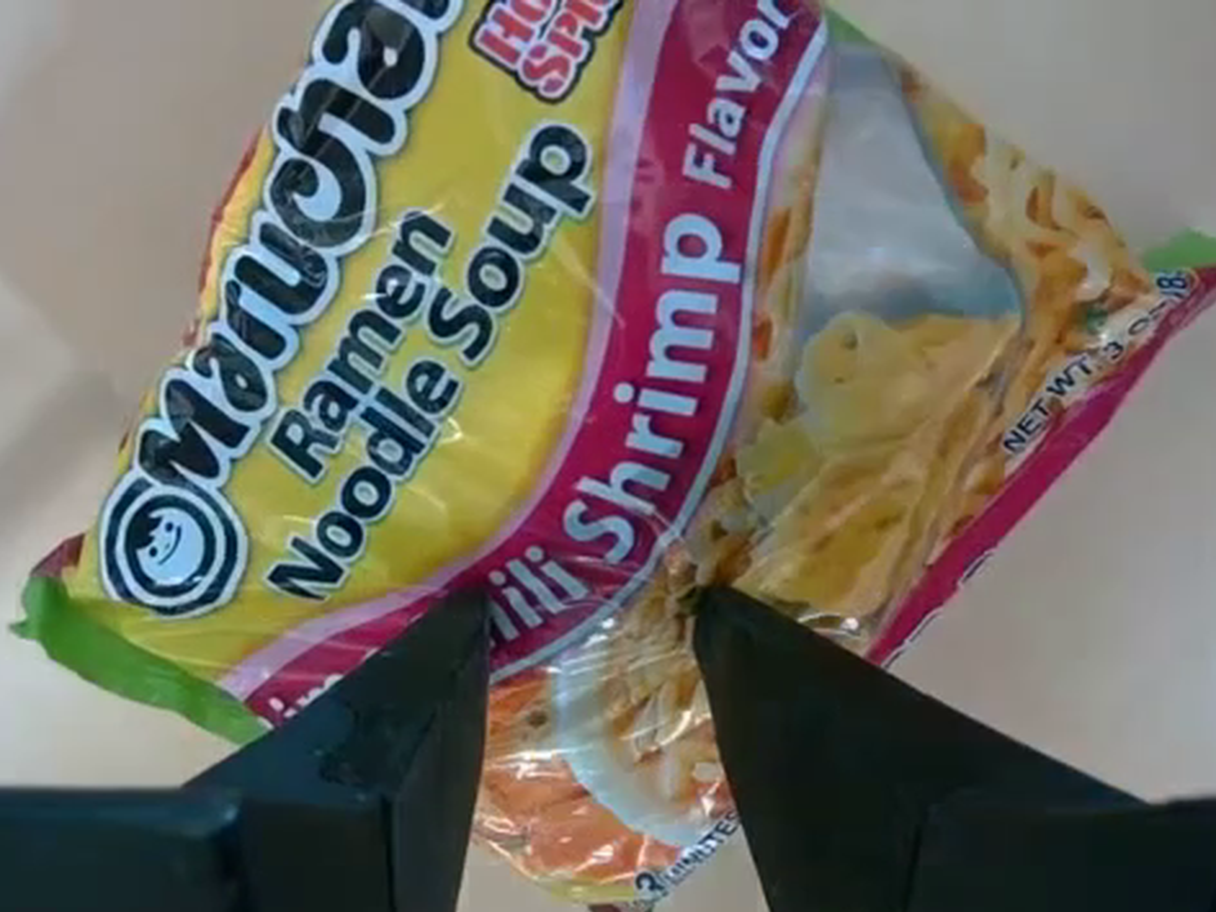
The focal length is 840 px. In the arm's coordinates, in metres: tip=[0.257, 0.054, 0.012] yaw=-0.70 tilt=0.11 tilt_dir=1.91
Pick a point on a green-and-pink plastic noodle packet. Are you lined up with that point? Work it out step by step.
Green-and-pink plastic noodle packet: at (640, 439)
Spot straight below the gripper: (594, 617)
Gap right in the image ≈ 0.005 m
Gap up in the image ≈ 0.025 m
Image right, in the arm's axes = (cos(yaw), sin(yaw)) = (cos(-0.70), sin(-0.70)) = (0.765, -0.644)
Image up, in the arm's axes = (-sin(yaw), cos(yaw)) = (0.644, 0.765)
Move = gap right * image right + gap up * image up = 0.005 * (0.765, -0.644) + 0.025 * (0.644, 0.765) = (0.020, 0.016) m
Goal = tip + move = (0.257, 0.054) + (0.020, 0.016) = (0.277, 0.070) m
Length of the move = sqrt(0.020^2 + 0.016^2) = 0.026 m
Lined up (within 0.02 m)? 0.026 >= 0.02, so no
